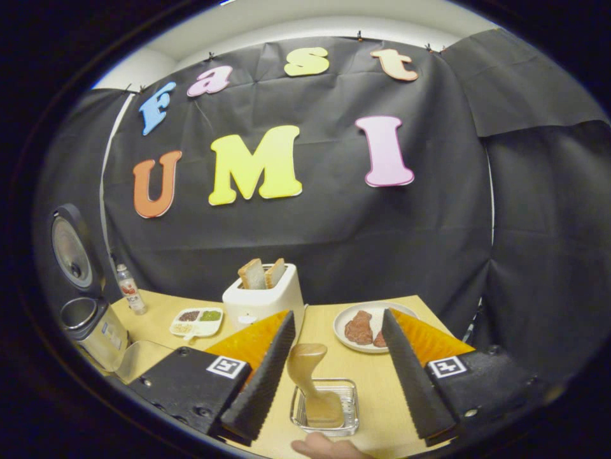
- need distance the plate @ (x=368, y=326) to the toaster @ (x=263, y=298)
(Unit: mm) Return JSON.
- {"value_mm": 258}
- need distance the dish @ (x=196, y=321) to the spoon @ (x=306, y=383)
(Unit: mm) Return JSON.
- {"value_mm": 496}
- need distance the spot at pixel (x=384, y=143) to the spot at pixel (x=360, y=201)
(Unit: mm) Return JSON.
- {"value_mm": 250}
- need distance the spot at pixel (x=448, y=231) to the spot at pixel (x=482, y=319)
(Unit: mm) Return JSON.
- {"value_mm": 560}
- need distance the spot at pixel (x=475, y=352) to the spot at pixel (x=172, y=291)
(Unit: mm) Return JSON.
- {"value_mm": 996}
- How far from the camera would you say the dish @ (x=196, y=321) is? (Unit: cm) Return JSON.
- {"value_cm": 48.0}
